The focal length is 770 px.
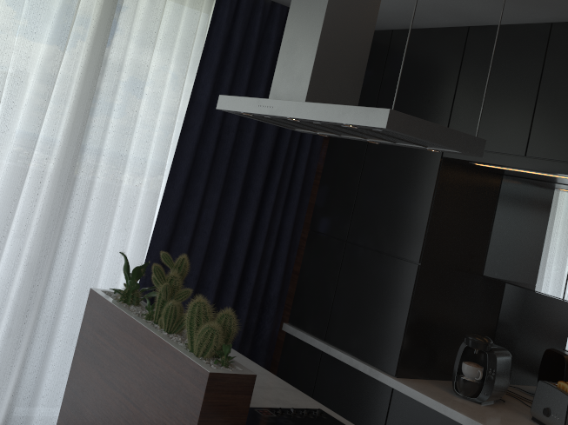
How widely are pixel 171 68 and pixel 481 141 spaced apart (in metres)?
2.09

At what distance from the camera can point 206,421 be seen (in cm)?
245

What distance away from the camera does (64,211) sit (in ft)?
12.8

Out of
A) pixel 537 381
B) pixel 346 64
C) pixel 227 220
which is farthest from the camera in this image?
pixel 227 220

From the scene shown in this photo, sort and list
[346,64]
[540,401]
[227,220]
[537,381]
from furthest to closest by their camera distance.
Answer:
[227,220] > [537,381] > [540,401] > [346,64]

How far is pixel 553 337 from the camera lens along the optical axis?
13.1 ft

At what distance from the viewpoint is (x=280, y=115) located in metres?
2.75

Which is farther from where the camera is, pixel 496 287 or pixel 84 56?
pixel 496 287

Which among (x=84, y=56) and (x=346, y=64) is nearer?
(x=346, y=64)

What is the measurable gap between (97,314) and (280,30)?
200 centimetres

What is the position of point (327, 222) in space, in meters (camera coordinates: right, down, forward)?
(0.25, 0.05, 4.50)

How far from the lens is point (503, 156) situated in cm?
354

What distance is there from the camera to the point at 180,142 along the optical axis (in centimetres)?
412

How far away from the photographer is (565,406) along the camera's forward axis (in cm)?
345

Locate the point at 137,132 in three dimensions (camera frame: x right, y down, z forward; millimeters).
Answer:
(-779, -426, 4076)

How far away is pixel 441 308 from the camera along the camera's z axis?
13.2 feet

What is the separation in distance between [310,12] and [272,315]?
223 cm

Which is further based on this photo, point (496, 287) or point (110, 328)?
point (496, 287)

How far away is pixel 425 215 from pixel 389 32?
1125 millimetres

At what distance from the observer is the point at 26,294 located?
3.85m

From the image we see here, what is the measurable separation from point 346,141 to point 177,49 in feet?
3.68

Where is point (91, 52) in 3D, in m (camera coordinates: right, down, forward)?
(-0.98, -0.81, 3.83)

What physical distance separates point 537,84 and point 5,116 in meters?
2.48
